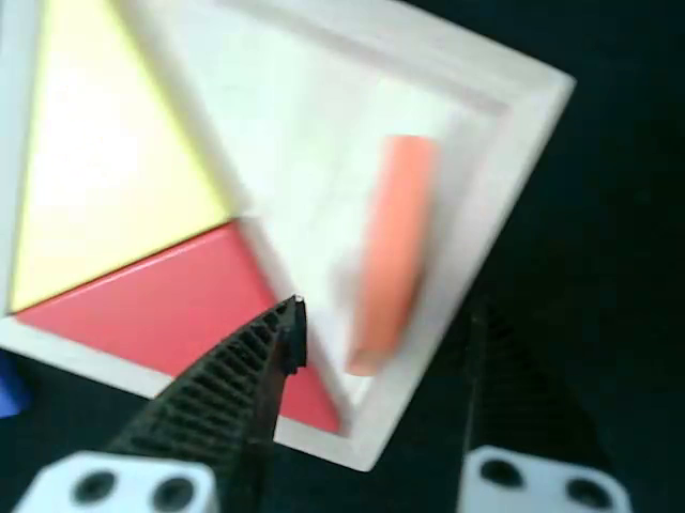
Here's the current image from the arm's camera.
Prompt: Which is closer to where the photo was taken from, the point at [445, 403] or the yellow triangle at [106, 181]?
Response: the yellow triangle at [106, 181]

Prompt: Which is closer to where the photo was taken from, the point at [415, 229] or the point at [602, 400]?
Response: the point at [415, 229]

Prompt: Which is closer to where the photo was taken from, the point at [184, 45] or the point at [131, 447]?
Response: the point at [131, 447]

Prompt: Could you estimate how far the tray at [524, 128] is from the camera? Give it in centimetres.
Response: 11.6 cm

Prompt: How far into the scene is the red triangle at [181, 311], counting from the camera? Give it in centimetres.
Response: 13.2 cm

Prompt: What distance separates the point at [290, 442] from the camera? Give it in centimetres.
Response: 14.7 cm

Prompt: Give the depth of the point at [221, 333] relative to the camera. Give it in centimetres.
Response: 13.5 cm

